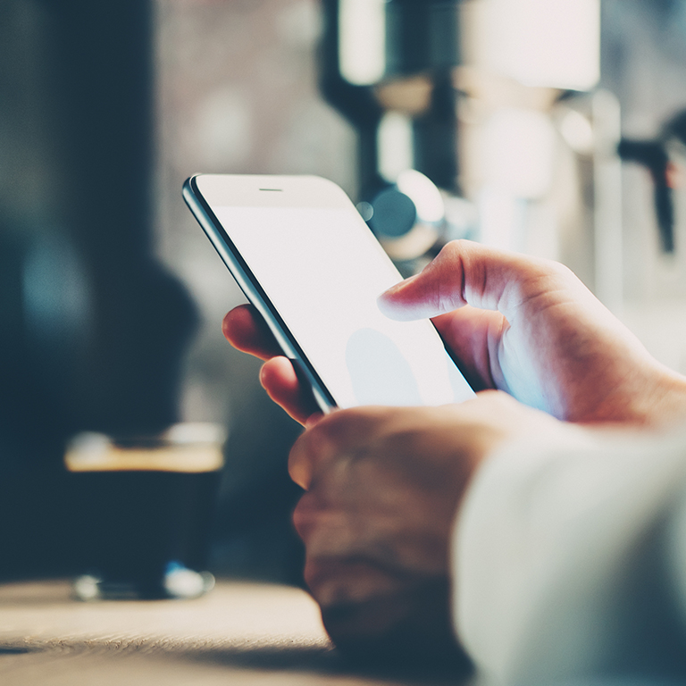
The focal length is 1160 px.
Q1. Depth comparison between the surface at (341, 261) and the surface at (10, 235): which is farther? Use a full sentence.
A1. In terms of distance to the camera, between the surface at (341, 261) and the surface at (10, 235) the larger belongs to the surface at (10, 235).

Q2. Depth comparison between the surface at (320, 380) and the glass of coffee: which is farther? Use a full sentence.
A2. In terms of distance to the camera, between the surface at (320, 380) and the glass of coffee the larger belongs to the glass of coffee.

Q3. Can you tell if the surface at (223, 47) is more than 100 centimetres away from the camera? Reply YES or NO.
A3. NO

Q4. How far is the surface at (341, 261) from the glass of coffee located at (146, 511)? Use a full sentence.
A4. As the crow flies, the surface at (341, 261) to the glass of coffee located at (146, 511) is 15.3 centimetres.

